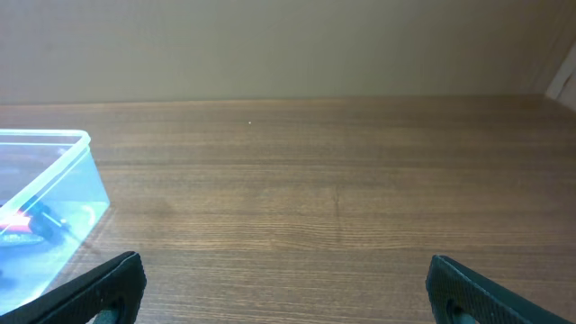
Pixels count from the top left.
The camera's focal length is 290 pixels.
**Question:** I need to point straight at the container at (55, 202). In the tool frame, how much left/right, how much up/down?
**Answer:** You'd move 21.3 centimetres to the left and 7.5 centimetres down.

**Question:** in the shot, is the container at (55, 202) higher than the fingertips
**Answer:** Yes.

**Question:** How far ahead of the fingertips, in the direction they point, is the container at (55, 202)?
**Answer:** Close to 15.3 centimetres.

